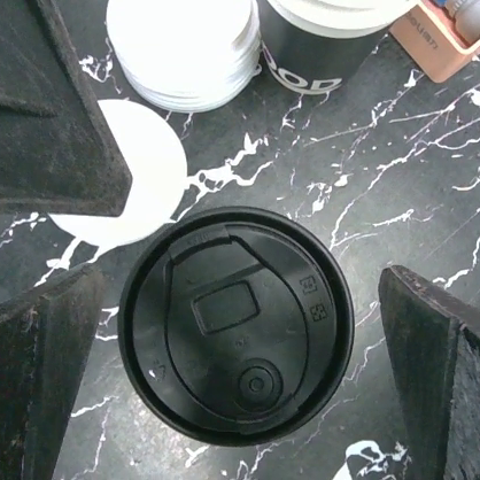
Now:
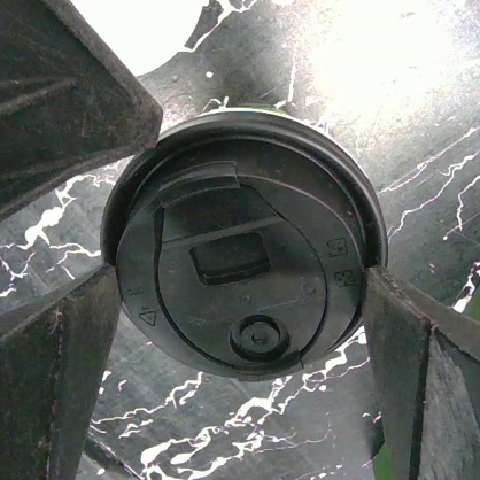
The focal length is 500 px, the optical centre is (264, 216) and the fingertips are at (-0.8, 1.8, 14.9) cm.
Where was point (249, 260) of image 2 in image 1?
[241, 308]
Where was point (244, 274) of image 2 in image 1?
[237, 323]
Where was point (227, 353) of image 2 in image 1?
[228, 404]
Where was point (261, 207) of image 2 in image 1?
[247, 256]
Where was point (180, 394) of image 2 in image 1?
out of view
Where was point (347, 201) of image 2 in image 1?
[310, 259]
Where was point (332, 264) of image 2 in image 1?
[307, 301]
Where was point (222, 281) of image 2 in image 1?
[219, 330]
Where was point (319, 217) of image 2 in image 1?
[292, 260]
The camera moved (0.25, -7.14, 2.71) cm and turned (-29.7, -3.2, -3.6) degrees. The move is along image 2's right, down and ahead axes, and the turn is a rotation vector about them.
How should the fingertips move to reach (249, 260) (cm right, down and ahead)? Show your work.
In image 1: (241, 308)
Lens distortion: small
Corrected for the turn = (241, 308) rotated by (29.7, 3.2, 3.6) degrees = (272, 40)
Disparity in y = 40 - 260 = -220 px
Pixels from centre = 40 - 216 = -176 px
Depth = (focal length · move down - pixels from centre · move ahead) / disparity = (500 · (-7.14) - (-176) · 2.71) / (-220) = (-3570 - (-476.96)) / (-220) = -3093.04 / (-220) = 14.1 cm
Right of the camera = (x - centre x) · depth / focal length = (249 - 264) · 14.1 / 500 = -0.4 cm
Down from the camera = (y - centre y) · depth / focal length = (260 - 216) · 14.1 / 500 = 1.2 cm
Offset = (right, down, depth) - fingertips = (-0.4, 1.2, 14.1) - (-0.8, 1.8, 14.9) = (0.4, -0.6, -0.8) cm
Between the fingers? maybe
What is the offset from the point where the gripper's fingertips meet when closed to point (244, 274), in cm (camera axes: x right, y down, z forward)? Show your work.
In image 1: (237, 323)
Lens distortion: small
Corrected for the turn = (237, 323) rotated by (29.7, 3.2, 3.6) degrees = (267, 56)
Disparity in y = 56 - 274 = -218 px
Pixels from centre = 56 - 216 = -160 px
Depth = (focal length · move down - pixels from centre · move ahead) / disparity = (500 · (-7.14) - (-160) · 2.71) / (-218) = (-3570 - (-433.6)) / (-218) = -3136.4 / (-218) = 14.4 cm
Right of the camera = (x - centre x) · depth / focal length = (244 - 264) · 14.4 / 500 = -0.6 cm
Down from the camera = (y - centre y) · depth / focal length = (274 - 216) · 14.4 / 500 = 1.7 cm
Offset = (right, down, depth) - fingertips = (-0.6, 1.7, 14.4) - (-0.8, 1.8, 14.9) = (0.2, -0.1, -0.5) cm
Between the fingers? yes
